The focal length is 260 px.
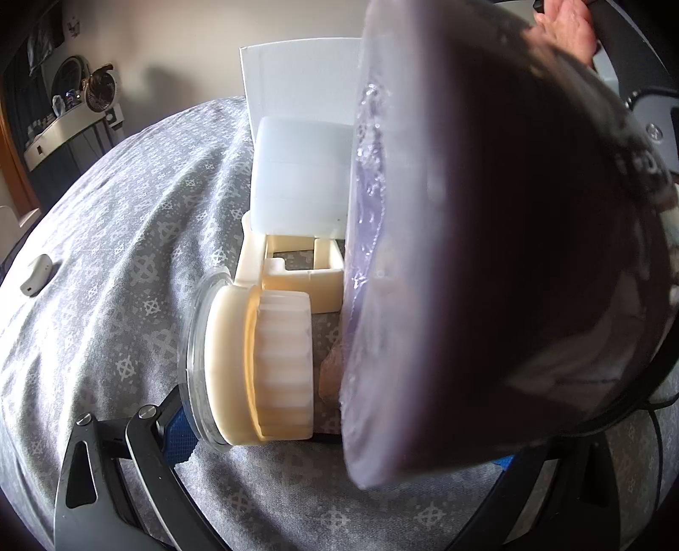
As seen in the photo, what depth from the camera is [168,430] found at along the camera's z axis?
0.188ft

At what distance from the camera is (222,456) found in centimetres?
8.3
